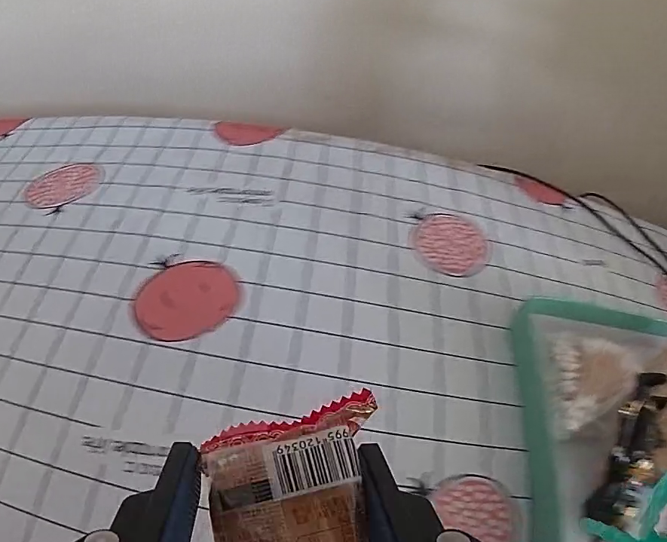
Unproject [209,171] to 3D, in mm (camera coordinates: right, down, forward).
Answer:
(-101, -85, 374)

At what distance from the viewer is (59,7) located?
1.285ft

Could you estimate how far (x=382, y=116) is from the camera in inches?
19.03

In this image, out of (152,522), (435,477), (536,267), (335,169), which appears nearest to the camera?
(152,522)

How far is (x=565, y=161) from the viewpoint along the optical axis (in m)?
0.482

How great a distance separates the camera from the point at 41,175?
35.5 cm

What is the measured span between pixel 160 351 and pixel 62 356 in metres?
0.063

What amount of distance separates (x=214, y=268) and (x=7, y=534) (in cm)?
21.0

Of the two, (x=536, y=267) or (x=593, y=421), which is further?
(x=536, y=267)

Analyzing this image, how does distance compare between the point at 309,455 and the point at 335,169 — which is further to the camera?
the point at 335,169

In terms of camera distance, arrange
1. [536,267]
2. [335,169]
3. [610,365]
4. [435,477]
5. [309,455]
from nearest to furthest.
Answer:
[309,455]
[435,477]
[610,365]
[536,267]
[335,169]

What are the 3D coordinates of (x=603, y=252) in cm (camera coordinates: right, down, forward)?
(25.4, -2.6, 38.3)

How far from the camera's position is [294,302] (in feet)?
0.955

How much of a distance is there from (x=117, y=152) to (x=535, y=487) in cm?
41.7

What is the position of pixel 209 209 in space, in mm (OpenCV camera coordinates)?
(-93, -48, 342)

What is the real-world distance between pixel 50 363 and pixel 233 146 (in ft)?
0.814

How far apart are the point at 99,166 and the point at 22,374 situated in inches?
8.29

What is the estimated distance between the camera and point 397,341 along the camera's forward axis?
28.2 cm

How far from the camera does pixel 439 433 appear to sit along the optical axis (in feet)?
0.799

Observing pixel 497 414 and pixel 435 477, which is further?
pixel 497 414

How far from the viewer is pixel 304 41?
0.429 metres

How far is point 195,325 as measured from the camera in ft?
0.884

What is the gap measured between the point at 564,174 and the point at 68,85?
593mm
